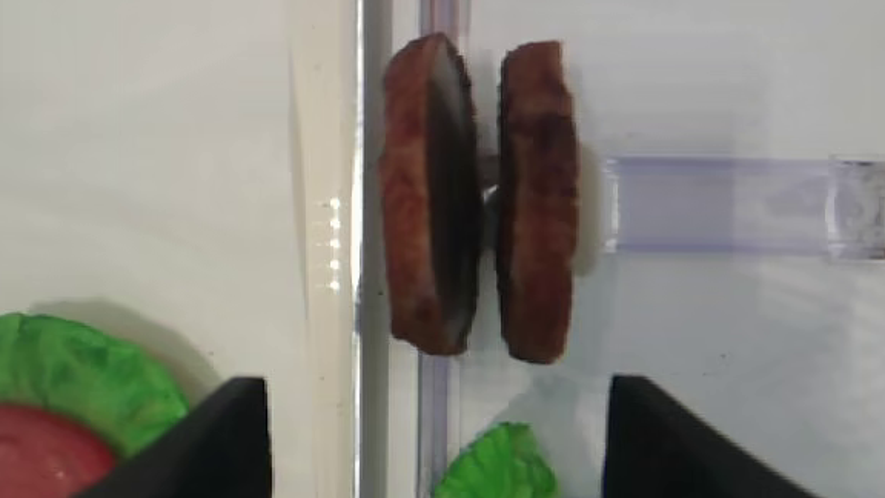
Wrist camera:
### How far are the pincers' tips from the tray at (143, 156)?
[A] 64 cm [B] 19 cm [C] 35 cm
B

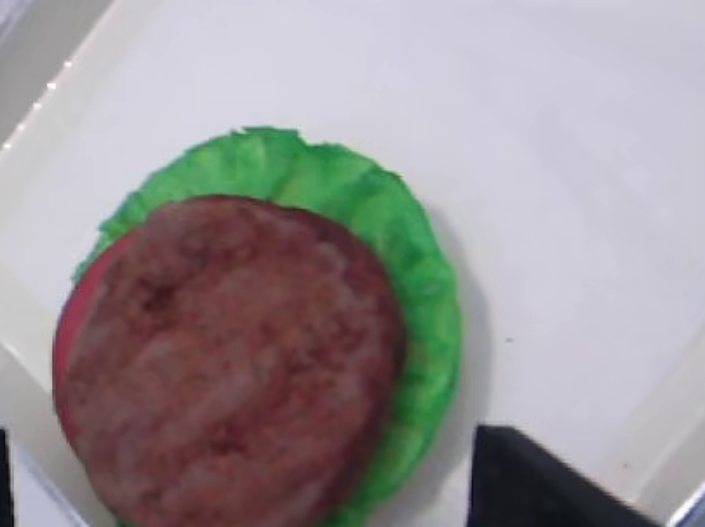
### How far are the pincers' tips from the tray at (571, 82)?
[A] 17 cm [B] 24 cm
A

